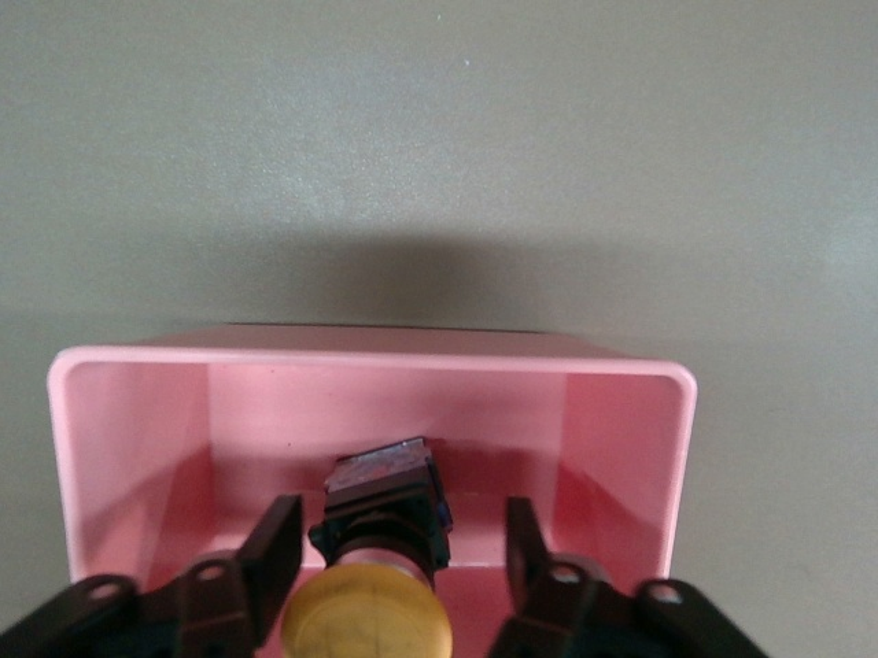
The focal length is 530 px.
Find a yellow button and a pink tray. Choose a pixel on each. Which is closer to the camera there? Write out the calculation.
Yellow button: pixel (354, 610), depth ≈ 11.2 cm
Pink tray: pixel (184, 431), depth ≈ 16.6 cm
Comparison: 11.2 < 16.6
Closer to the camera: yellow button
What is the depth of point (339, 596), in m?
0.11
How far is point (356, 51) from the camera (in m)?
0.17
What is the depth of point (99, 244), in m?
0.17
